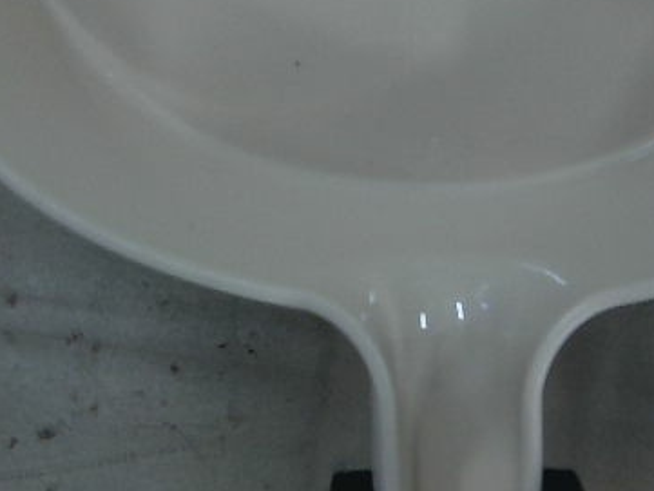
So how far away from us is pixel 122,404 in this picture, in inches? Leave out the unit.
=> 9.7
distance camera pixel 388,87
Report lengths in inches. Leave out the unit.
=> 8.4
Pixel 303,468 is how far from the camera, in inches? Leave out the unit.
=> 9.8
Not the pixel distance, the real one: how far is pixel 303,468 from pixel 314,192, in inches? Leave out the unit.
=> 3.7
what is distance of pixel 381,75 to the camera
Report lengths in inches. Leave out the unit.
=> 8.4
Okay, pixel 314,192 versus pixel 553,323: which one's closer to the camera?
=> pixel 553,323
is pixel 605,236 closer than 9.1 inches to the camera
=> yes
